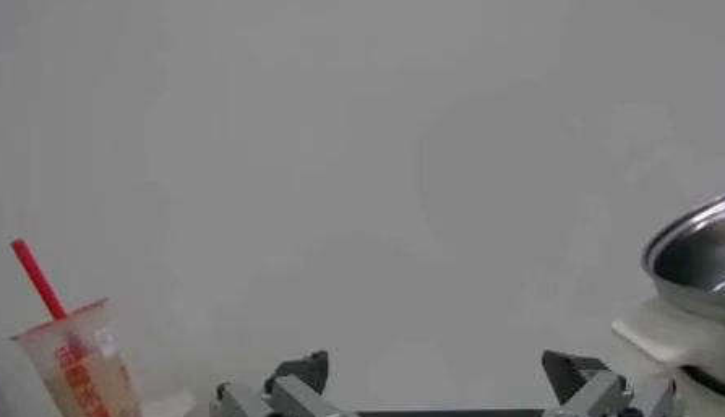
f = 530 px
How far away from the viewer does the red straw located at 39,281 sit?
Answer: roughly 22.4 in
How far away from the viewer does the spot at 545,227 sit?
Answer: roughly 24.6 in
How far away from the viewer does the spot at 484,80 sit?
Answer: roughly 24.3 in
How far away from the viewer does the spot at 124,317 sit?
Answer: roughly 27.1 in
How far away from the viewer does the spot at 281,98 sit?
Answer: roughly 25.4 in
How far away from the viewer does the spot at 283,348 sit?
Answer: roughly 26.4 in
